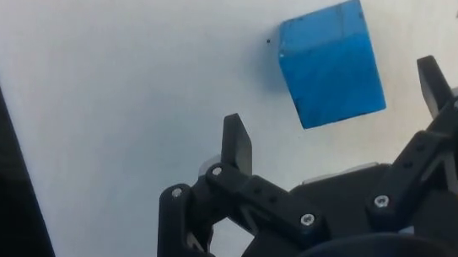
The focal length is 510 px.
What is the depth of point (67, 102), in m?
0.356
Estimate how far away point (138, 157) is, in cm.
38.3
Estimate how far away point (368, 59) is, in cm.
27.1
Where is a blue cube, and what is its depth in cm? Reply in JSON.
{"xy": [326, 56], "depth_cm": 27.2}
